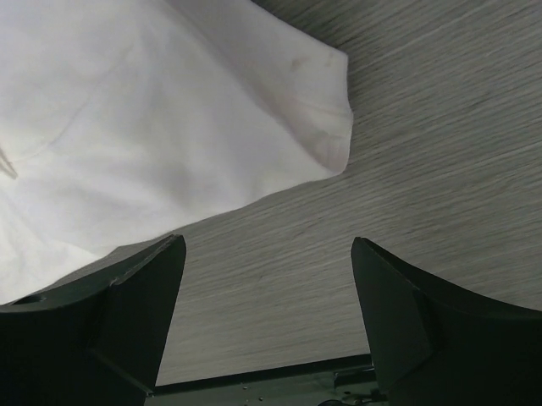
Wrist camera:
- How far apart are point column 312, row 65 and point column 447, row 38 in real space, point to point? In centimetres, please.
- It's about 5.3 cm.
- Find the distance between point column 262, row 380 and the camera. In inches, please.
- Maybe 12.8 in.
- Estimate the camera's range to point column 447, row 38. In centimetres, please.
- About 12.7 cm from the camera.
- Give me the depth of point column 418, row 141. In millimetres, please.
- Estimated at 155 mm.
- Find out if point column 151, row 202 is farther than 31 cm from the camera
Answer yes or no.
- No
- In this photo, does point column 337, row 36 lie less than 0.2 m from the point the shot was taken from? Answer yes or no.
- Yes
